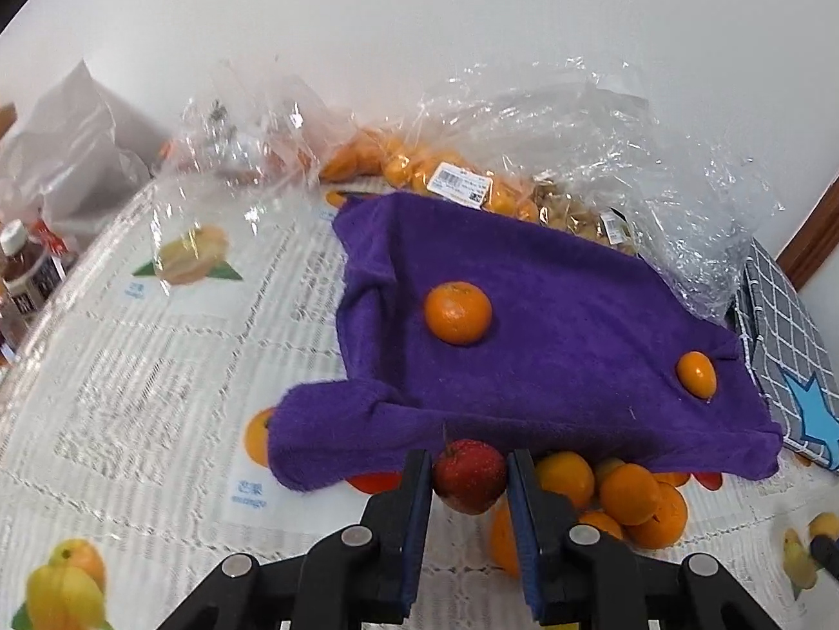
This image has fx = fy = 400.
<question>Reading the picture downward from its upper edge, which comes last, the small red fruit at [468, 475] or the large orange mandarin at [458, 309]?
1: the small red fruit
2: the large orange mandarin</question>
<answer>1</answer>
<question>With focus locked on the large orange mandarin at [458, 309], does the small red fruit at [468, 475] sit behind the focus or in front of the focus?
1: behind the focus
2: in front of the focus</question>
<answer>2</answer>
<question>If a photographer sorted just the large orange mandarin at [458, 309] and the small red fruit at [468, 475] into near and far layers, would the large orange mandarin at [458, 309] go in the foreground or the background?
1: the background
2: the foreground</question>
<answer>1</answer>
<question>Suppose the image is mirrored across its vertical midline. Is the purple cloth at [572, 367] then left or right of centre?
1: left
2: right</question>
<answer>1</answer>
